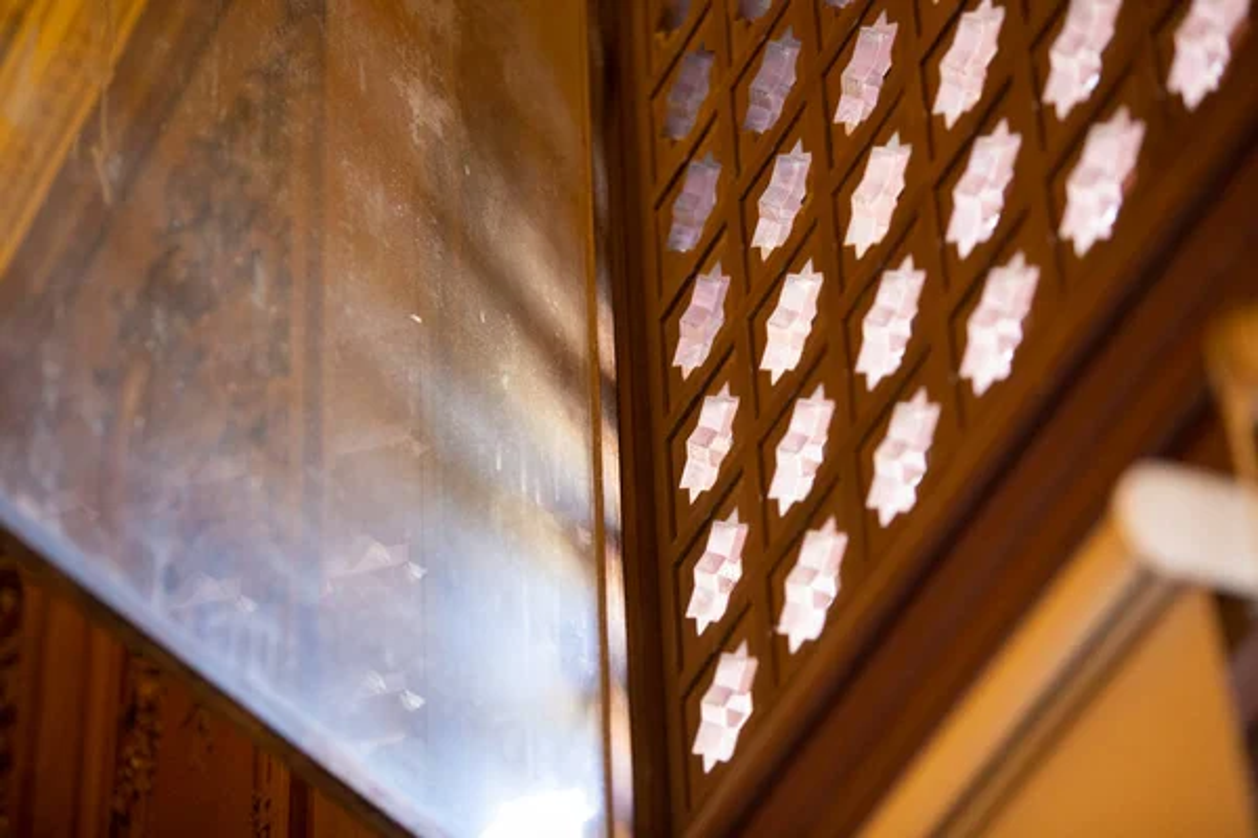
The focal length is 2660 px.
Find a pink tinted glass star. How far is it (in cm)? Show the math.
Position in the image: (1101, 181)
Edge pixels: (1074, 250), (1126, 109)
Span in the image = √((1126 − 1074)² + (250 − 109)²) = 150 px
Physical span ≈ 5.5 cm
Depth = focal length × physical span / span in the image = 2660 × 5.5 / 150 = 97.5 cm
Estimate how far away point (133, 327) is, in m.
0.976
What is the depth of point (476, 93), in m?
1.187
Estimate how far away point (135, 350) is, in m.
0.974
